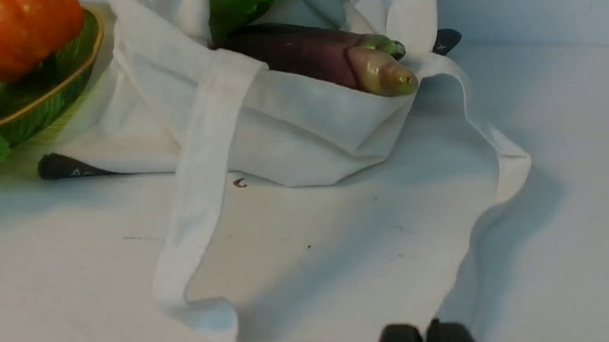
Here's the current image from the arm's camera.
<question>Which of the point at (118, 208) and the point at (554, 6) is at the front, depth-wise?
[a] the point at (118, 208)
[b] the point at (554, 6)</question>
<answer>a</answer>
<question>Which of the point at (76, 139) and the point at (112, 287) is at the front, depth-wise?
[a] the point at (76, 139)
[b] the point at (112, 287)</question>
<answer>b</answer>
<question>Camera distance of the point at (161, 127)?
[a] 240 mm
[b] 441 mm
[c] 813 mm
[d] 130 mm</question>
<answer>b</answer>
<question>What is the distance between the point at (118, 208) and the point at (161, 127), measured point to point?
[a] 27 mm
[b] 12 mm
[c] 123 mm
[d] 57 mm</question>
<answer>d</answer>
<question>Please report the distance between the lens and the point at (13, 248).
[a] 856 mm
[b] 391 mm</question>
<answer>b</answer>
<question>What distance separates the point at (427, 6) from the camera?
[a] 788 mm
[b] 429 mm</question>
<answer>b</answer>
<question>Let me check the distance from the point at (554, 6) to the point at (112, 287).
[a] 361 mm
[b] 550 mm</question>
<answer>a</answer>
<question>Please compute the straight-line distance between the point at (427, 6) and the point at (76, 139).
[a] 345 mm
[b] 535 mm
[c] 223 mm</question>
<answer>c</answer>
